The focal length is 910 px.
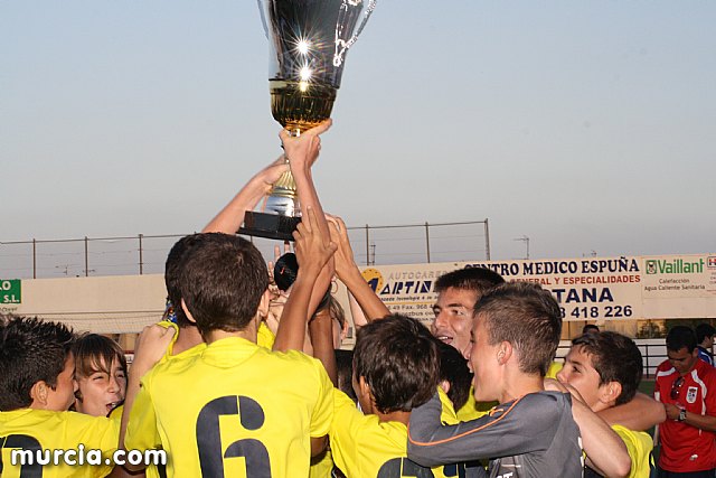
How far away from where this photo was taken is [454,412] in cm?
354

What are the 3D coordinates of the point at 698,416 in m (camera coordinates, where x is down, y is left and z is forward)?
(1.67, -3.19, 8.52)

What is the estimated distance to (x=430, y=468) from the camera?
3146mm

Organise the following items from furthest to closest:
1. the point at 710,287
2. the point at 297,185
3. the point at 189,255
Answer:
the point at 710,287, the point at 297,185, the point at 189,255

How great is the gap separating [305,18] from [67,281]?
91.9ft

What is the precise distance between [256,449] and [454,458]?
640mm

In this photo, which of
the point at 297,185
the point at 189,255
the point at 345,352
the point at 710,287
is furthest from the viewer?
the point at 710,287

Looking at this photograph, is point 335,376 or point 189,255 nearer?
point 189,255

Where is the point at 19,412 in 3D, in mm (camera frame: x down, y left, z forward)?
(654, 1276, 3428)

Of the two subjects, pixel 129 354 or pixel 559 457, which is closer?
pixel 559 457

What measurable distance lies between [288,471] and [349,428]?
1.31 feet

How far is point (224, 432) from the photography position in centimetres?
271

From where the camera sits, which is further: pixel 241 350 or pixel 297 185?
pixel 297 185

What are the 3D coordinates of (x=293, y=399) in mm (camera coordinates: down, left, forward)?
(489, 197, 2779)

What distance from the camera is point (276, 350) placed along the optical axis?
2.93m

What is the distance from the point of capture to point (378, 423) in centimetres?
313

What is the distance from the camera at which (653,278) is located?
25.5 meters

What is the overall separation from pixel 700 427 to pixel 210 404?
6.96 metres

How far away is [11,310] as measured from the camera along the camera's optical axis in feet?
100

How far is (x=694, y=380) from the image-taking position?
932 centimetres

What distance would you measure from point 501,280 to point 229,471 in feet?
6.50

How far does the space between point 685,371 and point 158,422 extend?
25.3 feet

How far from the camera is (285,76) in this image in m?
3.88
